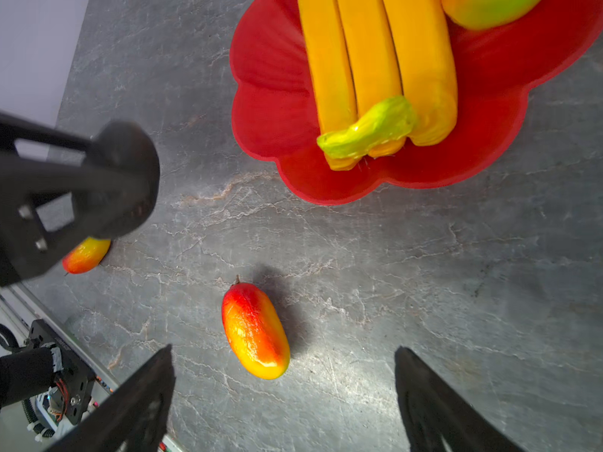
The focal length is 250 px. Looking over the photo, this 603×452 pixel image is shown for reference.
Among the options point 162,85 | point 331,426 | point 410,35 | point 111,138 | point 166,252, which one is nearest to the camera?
point 111,138

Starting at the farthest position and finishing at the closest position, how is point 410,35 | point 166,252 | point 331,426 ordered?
point 166,252 > point 331,426 > point 410,35

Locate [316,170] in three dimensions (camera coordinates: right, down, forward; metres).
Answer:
(0.011, -0.043, 0.210)

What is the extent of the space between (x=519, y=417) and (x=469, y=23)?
0.786ft

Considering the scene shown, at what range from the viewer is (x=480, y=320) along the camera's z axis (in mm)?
188

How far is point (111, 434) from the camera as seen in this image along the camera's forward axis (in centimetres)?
6.0

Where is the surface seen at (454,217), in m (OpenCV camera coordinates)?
(0.114, -0.006, 0.200)

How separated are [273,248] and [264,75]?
16.2 centimetres

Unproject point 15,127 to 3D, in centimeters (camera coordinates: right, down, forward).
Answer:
(-17.1, -5.5, 13.7)

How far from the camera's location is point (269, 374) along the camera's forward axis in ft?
0.675

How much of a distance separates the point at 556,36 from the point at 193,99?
0.346 m

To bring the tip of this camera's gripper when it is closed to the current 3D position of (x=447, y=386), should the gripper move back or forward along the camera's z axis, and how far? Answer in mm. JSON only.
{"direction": "back", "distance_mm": 19}

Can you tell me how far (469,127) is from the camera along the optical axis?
170mm

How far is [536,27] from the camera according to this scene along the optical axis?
6.29 inches

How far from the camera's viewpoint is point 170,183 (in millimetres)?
329

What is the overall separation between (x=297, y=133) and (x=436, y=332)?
0.638ft

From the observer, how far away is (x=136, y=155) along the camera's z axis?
0.163 metres

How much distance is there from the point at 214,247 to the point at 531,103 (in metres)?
0.300

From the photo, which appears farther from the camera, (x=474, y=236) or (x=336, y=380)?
(x=336, y=380)

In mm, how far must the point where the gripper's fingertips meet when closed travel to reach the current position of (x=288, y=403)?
174

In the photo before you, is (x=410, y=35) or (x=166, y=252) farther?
(x=166, y=252)

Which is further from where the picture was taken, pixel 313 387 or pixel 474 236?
pixel 313 387

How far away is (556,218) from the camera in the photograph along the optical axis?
0.585 feet

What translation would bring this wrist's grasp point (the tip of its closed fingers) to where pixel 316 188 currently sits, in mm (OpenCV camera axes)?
(19, -75, 101)

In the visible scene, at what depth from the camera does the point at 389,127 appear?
0.114 meters

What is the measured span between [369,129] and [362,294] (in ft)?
0.481

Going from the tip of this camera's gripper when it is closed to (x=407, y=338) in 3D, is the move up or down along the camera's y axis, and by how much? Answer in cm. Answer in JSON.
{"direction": "down", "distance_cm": 3.3}
